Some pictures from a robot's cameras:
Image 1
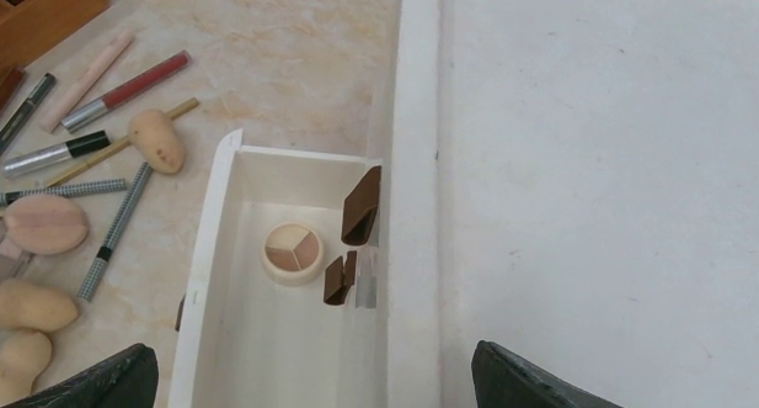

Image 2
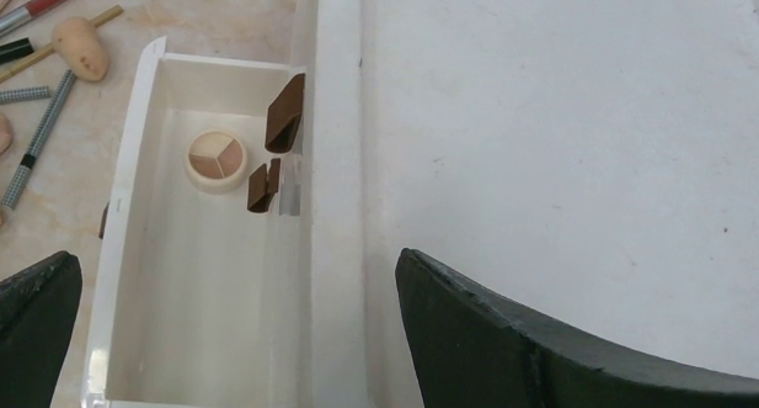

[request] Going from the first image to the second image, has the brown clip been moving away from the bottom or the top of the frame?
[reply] The bottom
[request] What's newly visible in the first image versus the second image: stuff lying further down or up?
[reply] Up
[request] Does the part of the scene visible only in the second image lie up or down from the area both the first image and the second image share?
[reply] Down
